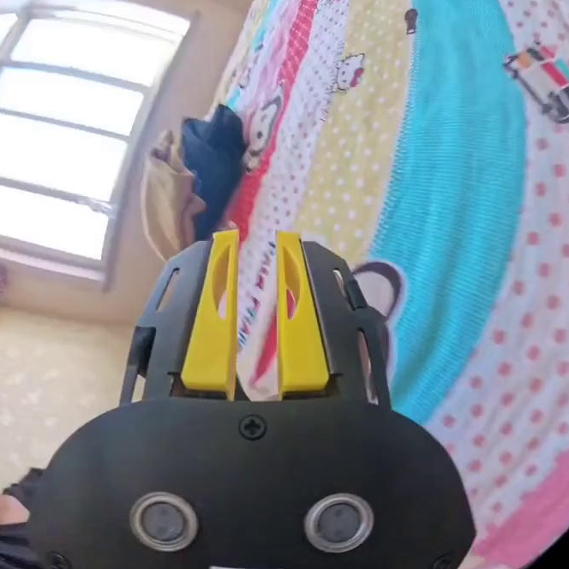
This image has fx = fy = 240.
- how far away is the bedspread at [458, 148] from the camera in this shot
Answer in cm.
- 14.9 cm or so.
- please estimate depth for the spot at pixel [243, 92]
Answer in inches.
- About 22.5 in.
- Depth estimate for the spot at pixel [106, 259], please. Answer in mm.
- It's about 1276 mm away.
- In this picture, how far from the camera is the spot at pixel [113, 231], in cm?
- Approximately 122.3 cm.
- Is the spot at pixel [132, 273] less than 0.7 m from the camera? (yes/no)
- no
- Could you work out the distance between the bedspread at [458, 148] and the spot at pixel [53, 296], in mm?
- Straight line: 1932 mm.
